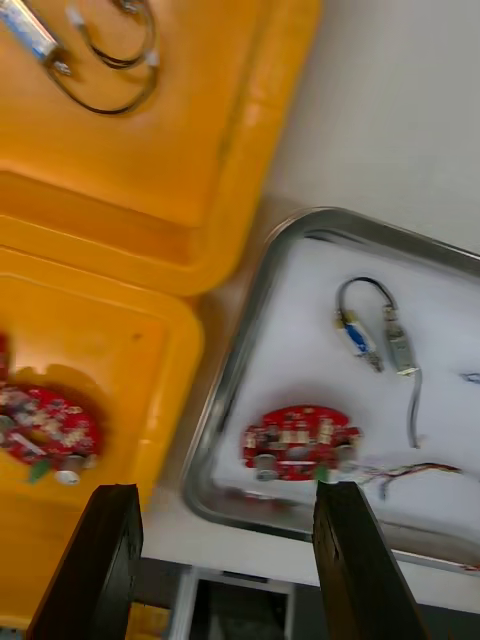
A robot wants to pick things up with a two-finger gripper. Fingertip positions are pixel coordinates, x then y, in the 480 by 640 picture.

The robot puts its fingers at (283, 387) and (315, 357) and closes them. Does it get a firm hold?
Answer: No

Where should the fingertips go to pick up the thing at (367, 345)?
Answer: [[341, 353], [380, 324]]

